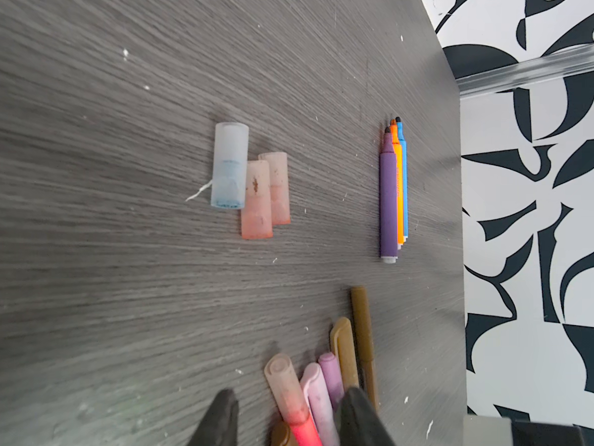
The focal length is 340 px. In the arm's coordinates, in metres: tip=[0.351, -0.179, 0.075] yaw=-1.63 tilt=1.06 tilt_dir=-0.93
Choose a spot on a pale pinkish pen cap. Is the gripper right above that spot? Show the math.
Pale pinkish pen cap: pixel (280, 371)
Spot straight below the gripper: (151, 371)
Offset right in the image ≈ 0.075 m
Offset up in the image ≈ -0.017 m
Image right, in the arm's axes = (cos(yaw), sin(yaw)) = (cos(-1.63), sin(-1.63)) = (-0.059, -0.998)
Image up, in the arm's axes = (-sin(yaw), cos(yaw)) = (0.998, -0.059)
Move = offset right × image right + offset up × image up = 0.075 × (-0.059, -0.998) + (-0.017) × (0.998, -0.059) = (-0.021, -0.074) m
Goal = tip + move = (0.351, -0.179) + (-0.021, -0.074) = (0.330, -0.253) m
Length of the move = √((-0.021)² + (-0.074)²) = 0.077 m
Lined up (within 0.02 m)? 0.077 ≥ 0.02, so no
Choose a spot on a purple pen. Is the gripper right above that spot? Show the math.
Purple pen: pixel (387, 157)
Spot straight below the gripper: (151, 371)
Offset right in the image ≈ 0.233 m
Offset up in the image ≈ 0.133 m
Image right, in the arm's axes = (cos(yaw), sin(yaw)) = (cos(-1.63), sin(-1.63)) = (-0.059, -0.998)
Image up, in the arm's axes = (-sin(yaw), cos(yaw)) = (0.998, -0.059)
Move = offset right × image right + offset up × image up = 0.233 × (-0.059, -0.998) + 0.133 × (0.998, -0.059) = (0.119, -0.240) m
Goal = tip + move = (0.351, -0.179) + (0.119, -0.240) = (0.470, -0.419) m
Length of the move = √(0.119² + (-0.240)²) = 0.268 m
Lined up (within 0.02 m)? 0.268 ≥ 0.02, so no
